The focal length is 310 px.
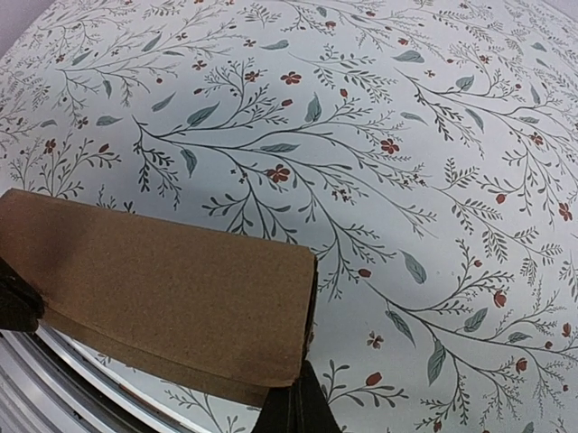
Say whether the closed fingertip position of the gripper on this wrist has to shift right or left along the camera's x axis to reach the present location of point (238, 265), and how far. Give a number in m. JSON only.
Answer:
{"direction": "left", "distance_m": 0.018}

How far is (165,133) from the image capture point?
0.24 meters

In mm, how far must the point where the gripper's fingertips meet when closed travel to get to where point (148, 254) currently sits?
65

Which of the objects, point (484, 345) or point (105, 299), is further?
point (484, 345)

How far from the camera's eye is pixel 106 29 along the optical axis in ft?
1.02

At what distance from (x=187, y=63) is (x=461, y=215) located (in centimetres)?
28.1

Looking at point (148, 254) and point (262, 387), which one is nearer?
point (262, 387)

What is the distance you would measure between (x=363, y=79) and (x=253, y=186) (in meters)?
0.14

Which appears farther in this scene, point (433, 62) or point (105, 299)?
point (433, 62)

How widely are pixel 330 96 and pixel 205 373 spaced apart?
0.23 metres

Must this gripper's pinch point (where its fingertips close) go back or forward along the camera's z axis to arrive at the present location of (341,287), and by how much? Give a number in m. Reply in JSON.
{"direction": "forward", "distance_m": 0.100}

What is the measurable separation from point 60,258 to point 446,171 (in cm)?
24.9

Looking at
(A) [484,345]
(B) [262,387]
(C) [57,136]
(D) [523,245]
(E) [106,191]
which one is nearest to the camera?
(B) [262,387]

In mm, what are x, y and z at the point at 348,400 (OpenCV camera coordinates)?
(14, 47, 66)

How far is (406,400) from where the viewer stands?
165mm

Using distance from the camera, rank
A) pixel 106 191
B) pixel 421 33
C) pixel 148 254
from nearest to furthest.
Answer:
pixel 148 254
pixel 106 191
pixel 421 33

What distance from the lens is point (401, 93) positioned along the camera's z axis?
0.24 metres

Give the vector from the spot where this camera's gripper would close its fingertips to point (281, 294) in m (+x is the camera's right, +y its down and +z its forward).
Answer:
(-0.004, -0.027, 0.002)

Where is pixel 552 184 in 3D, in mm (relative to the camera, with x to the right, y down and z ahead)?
(239, -27, 209)

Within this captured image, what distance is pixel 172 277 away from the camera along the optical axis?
96 millimetres

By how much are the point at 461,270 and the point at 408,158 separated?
92mm

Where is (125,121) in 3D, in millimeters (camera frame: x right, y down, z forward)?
(-153, -86, 249)

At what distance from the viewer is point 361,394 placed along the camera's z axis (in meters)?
0.17

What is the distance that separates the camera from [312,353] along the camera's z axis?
179 mm

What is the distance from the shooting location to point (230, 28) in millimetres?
284

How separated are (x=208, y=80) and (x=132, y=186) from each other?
4.62 inches

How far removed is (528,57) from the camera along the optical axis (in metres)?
0.27
